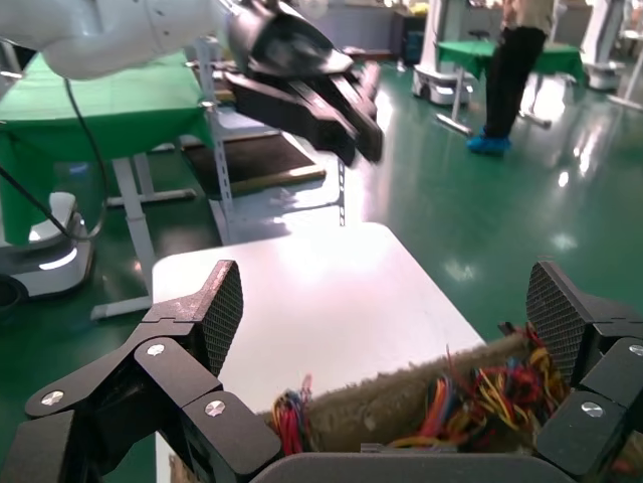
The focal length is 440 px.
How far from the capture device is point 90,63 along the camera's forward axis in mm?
572

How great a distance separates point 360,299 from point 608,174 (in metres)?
2.573

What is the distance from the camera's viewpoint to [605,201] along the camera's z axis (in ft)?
7.895

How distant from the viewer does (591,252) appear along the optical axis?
6.661ft

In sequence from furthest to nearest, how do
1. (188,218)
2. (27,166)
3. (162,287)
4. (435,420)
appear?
1. (188,218)
2. (27,166)
3. (162,287)
4. (435,420)

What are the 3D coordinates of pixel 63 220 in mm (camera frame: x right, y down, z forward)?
(-997, -79, 1778)

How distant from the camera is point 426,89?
3.954 metres

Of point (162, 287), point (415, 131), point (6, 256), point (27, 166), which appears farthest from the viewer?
point (415, 131)

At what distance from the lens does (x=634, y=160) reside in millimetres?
2836

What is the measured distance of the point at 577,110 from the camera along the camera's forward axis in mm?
3686

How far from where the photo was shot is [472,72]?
3.200 m

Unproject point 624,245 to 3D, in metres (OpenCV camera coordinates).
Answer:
(1.513, 0.018, 2.064)

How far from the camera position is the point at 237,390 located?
2.380 feet

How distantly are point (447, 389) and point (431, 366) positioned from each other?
0.092 ft

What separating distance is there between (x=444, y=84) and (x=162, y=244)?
2759mm

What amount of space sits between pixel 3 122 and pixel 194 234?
1.050 meters

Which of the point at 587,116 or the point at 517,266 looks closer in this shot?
the point at 517,266

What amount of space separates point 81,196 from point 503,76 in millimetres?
2736

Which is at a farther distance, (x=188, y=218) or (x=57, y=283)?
(x=188, y=218)

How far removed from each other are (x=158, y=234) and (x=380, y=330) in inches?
66.94

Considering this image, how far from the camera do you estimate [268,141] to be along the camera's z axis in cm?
208.9

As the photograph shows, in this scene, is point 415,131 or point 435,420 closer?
point 435,420

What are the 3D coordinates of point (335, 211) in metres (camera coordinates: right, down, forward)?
(0.061, -0.126, 1.883)
